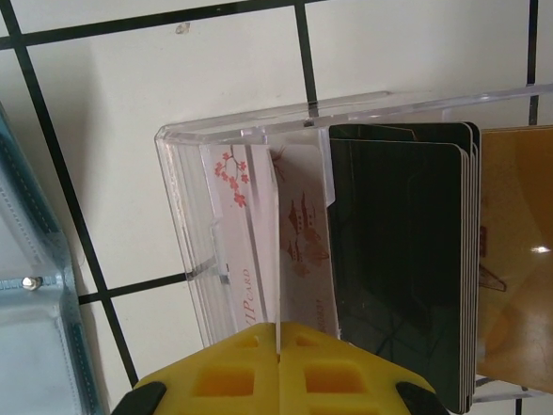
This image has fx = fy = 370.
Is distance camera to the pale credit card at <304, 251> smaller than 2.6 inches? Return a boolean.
false
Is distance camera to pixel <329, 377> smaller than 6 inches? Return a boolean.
true
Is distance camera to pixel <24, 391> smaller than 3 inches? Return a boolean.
false
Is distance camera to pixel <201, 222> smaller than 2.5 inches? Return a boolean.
false
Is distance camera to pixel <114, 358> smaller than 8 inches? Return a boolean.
true
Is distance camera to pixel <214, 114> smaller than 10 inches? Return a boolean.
true
